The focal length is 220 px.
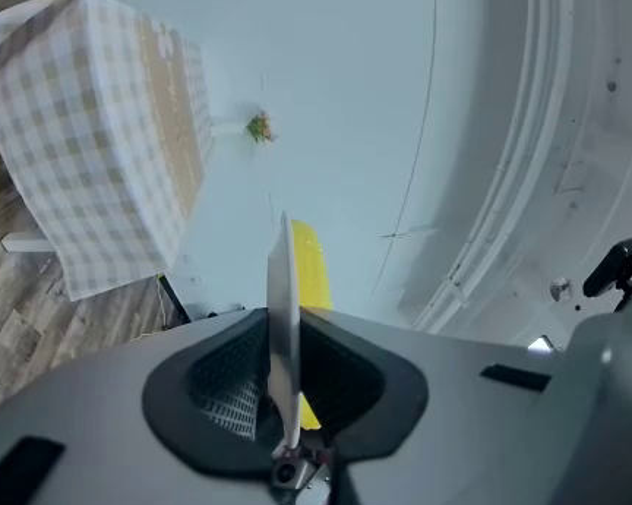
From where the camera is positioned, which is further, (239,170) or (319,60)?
(239,170)

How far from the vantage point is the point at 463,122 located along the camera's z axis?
143.9cm

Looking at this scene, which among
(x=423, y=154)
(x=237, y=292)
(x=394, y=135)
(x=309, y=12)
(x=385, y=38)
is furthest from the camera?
(x=237, y=292)

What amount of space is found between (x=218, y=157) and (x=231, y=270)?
3.362 ft

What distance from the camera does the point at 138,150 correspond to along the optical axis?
1.084 ft

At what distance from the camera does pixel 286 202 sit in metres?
1.513

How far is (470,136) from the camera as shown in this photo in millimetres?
1553

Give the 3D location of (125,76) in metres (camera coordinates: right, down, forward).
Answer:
(-0.362, -0.325, 0.237)

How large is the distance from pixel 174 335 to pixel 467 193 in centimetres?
255.2

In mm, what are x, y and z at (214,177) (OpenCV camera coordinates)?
(-643, -463, 1243)

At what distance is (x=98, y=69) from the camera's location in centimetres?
16.6

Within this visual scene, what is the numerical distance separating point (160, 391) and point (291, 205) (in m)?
1.547

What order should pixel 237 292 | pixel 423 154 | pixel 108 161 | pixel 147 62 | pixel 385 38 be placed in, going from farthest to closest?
1. pixel 237 292
2. pixel 423 154
3. pixel 385 38
4. pixel 147 62
5. pixel 108 161

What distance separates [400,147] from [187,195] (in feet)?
4.684

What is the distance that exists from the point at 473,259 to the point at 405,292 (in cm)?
108.9

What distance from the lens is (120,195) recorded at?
0.326 metres

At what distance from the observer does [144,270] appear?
478 millimetres

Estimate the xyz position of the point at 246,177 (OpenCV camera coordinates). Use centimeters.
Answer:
(-44.2, -47.4, 130.6)

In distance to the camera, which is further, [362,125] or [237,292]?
[237,292]

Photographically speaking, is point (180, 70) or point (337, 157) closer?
point (180, 70)

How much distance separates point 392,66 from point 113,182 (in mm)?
1524

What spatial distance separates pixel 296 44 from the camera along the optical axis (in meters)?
0.841

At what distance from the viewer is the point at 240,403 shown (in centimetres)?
8.7
